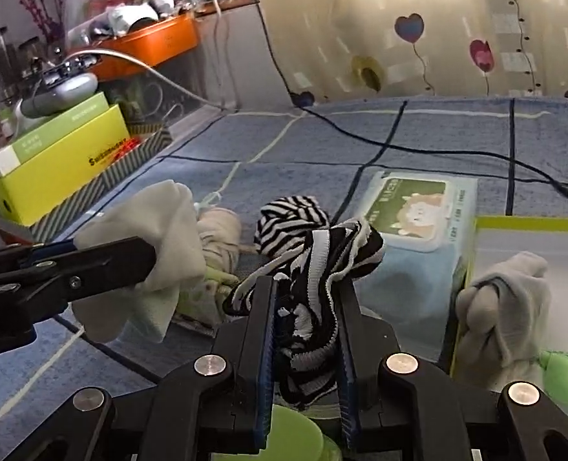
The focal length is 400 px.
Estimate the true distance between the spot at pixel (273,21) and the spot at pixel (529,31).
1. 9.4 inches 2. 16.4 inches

2.

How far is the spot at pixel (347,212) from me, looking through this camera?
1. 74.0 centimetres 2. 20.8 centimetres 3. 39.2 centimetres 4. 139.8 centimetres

3.

